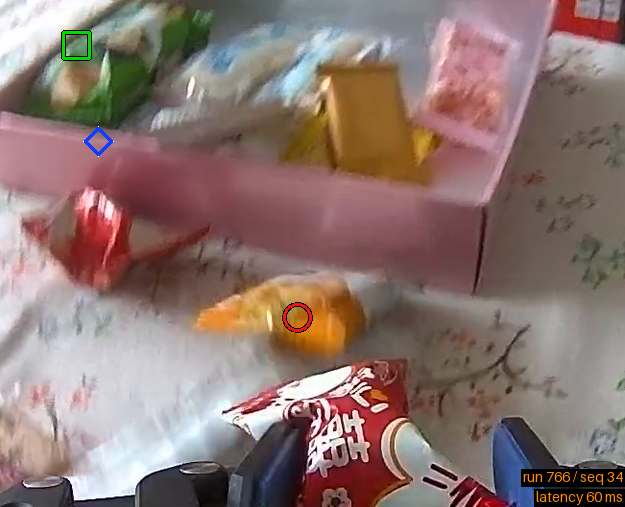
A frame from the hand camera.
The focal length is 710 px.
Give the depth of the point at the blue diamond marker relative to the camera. 28.9 cm.
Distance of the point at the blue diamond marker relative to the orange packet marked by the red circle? 13.2 cm.
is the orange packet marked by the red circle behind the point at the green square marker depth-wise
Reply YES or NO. NO.
